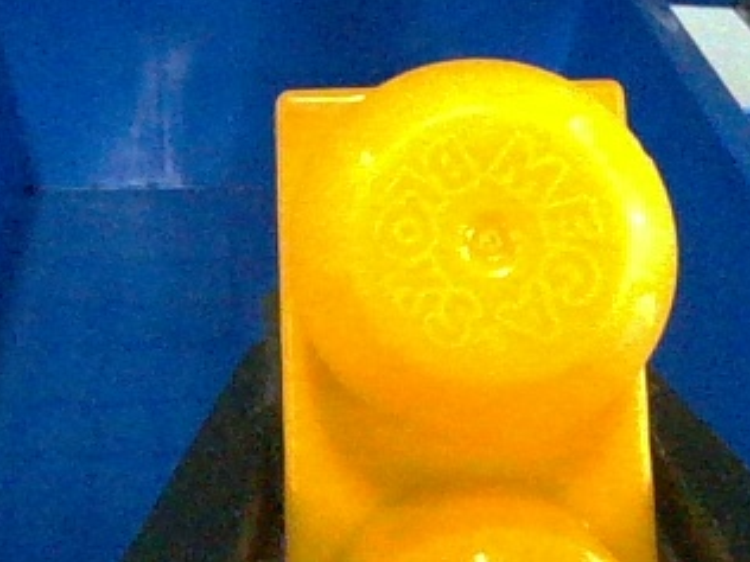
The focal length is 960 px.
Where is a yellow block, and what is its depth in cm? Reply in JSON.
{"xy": [478, 228], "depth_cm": 6.6}
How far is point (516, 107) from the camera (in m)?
0.069
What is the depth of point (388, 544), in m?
0.068
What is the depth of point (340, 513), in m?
0.071
